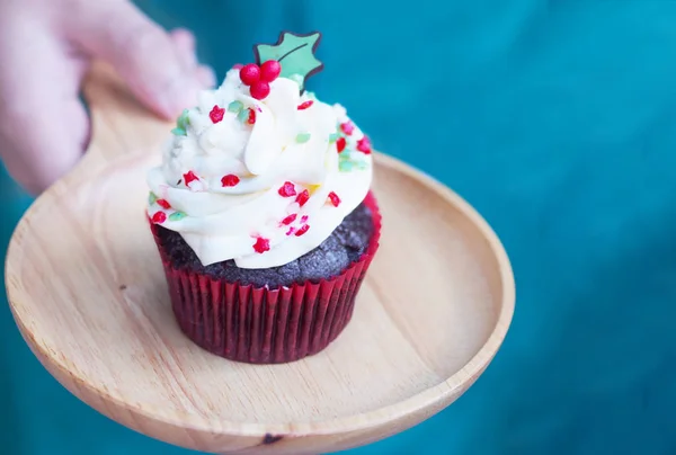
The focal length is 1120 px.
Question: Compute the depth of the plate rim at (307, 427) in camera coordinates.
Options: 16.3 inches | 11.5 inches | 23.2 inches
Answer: 11.5 inches

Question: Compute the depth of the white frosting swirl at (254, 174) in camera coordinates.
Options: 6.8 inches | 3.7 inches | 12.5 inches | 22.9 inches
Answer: 12.5 inches

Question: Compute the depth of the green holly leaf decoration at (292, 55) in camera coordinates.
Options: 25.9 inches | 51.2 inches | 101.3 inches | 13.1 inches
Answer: 13.1 inches

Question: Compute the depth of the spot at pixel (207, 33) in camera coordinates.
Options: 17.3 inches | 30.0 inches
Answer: 17.3 inches

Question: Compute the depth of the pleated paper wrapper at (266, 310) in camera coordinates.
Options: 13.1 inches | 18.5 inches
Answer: 13.1 inches

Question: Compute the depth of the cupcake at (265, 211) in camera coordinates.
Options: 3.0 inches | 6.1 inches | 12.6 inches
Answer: 12.6 inches

